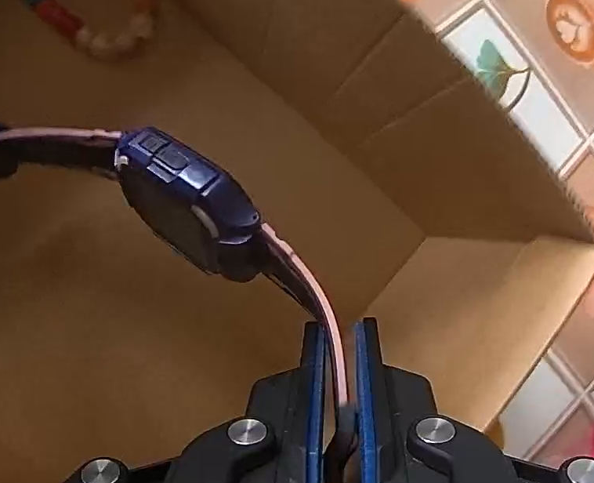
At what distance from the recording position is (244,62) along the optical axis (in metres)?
0.192

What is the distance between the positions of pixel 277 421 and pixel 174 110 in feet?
0.479

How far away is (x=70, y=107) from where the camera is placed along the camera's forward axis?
0.614 ft

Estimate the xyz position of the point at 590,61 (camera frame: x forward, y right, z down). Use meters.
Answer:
(0.222, 0.164, -0.101)

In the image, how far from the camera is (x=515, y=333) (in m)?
0.110

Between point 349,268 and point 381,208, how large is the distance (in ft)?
0.095

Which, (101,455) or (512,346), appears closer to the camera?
(512,346)

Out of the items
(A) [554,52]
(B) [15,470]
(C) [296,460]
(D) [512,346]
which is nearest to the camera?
(C) [296,460]

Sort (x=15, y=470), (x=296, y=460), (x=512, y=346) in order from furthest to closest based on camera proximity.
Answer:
(x=15, y=470) > (x=512, y=346) > (x=296, y=460)

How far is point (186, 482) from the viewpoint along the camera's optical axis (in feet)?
0.217

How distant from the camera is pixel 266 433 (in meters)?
0.078

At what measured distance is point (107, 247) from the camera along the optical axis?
0.192 metres

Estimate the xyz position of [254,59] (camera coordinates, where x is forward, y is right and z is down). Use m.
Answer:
(0.183, -0.018, -0.073)

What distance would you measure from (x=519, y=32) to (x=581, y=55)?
43 millimetres

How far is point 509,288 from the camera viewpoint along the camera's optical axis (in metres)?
0.126

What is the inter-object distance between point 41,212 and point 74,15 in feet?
0.291

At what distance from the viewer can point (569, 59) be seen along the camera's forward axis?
0.220 metres

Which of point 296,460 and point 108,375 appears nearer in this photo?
point 296,460

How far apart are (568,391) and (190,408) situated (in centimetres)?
18.8

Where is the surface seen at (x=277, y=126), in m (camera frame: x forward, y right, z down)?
(0.197, -0.008, -0.048)

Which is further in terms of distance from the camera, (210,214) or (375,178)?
(375,178)

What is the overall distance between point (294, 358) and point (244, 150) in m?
0.090

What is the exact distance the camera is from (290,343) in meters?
0.202
